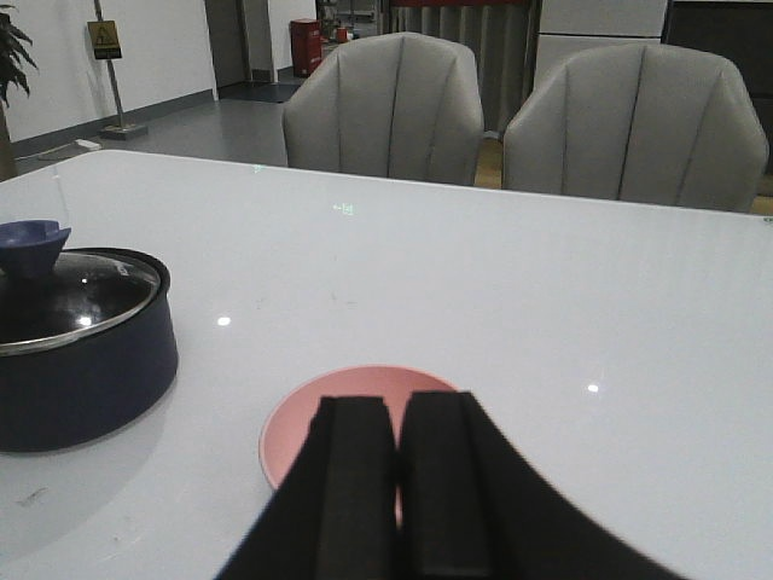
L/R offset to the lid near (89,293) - left by 21.8 centimetres
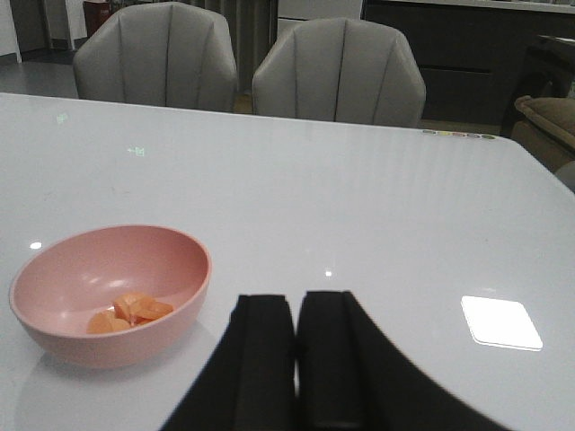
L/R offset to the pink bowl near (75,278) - left by 16.8 centimetres
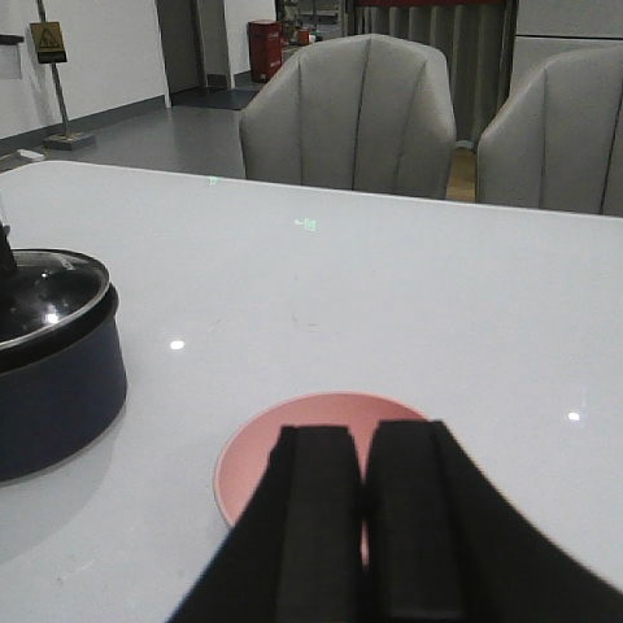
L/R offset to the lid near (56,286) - left by 20.8 centimetres
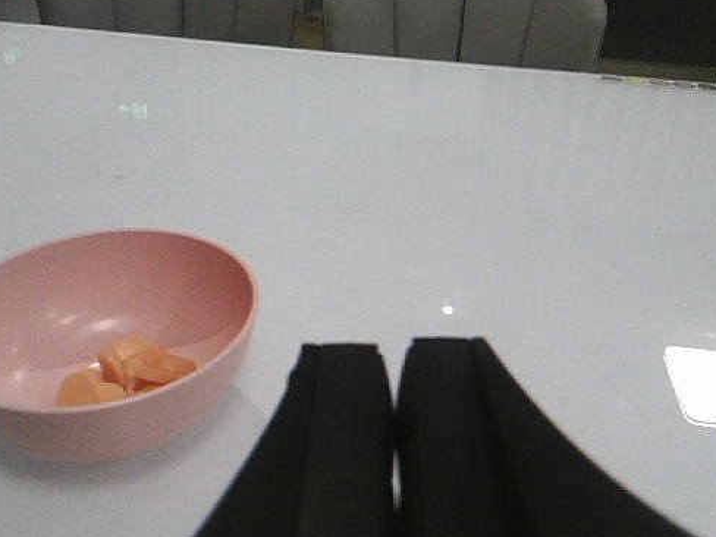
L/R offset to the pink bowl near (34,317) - left by 16.8 centimetres
